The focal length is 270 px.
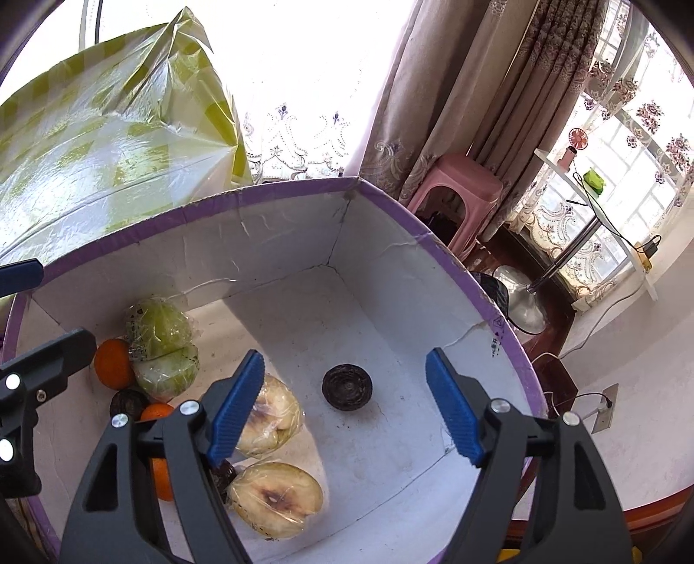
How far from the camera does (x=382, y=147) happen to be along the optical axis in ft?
2.945

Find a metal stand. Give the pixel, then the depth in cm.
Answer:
[521,300], 119.0 cm

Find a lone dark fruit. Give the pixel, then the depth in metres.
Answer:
(347, 386), 0.199 metres

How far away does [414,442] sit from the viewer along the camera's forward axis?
202mm

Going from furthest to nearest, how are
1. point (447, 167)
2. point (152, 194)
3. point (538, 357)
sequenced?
1. point (538, 357)
2. point (447, 167)
3. point (152, 194)

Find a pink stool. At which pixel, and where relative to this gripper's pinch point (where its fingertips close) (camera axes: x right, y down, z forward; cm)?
(468, 173), offset (46.8, -46.5, 75.4)

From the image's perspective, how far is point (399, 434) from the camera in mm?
205

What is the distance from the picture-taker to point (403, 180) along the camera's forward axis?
1.007 meters

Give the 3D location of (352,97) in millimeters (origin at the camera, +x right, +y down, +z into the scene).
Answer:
(22, -673, 787)

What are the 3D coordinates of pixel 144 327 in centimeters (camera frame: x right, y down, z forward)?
(-14.7, 3.0, 15.2)

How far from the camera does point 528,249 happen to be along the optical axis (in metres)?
1.308

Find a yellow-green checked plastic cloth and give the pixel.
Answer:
[87,152]

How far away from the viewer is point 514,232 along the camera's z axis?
1.343 meters

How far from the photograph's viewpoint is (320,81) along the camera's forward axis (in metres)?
0.697

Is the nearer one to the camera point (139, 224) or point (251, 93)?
point (139, 224)

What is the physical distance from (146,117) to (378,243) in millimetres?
337

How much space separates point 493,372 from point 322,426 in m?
0.141

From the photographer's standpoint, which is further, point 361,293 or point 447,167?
point 447,167

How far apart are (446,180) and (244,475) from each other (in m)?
1.027

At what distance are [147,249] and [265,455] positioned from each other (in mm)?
168

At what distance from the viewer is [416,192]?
3.365 feet
